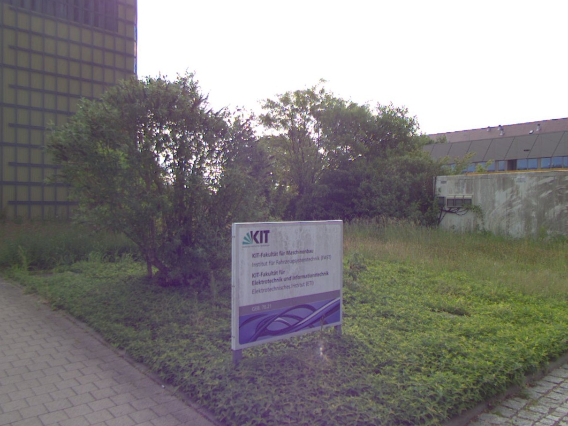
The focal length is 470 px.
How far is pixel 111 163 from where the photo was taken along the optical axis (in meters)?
6.09

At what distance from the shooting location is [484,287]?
7.81 meters

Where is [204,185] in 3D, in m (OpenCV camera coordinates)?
(-1.12, -0.37, 6.46)

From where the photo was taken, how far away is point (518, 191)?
634 inches

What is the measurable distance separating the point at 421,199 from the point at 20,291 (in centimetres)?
1580

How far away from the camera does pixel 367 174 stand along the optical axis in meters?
20.1

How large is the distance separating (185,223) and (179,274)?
2.52 ft

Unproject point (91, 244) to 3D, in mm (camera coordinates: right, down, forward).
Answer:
(-3791, 587, 8996)

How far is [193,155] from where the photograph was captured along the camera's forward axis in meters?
6.95

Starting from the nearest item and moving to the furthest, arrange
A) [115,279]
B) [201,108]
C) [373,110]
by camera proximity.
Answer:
1. [201,108]
2. [115,279]
3. [373,110]

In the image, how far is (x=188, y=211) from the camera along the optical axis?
246 inches

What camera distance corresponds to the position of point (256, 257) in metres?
3.84

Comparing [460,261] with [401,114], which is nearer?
[460,261]

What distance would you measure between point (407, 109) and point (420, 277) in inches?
688

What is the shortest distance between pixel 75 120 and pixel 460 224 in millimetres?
15187

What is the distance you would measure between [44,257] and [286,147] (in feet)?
52.6

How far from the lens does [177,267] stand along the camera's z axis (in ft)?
21.3

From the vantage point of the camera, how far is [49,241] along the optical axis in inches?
336

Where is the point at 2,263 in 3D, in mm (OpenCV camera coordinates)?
(-5063, 876, 8164)

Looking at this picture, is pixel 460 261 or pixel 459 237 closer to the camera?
pixel 460 261

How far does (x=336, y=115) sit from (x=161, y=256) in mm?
16170

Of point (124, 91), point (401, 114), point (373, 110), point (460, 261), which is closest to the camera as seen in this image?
point (124, 91)
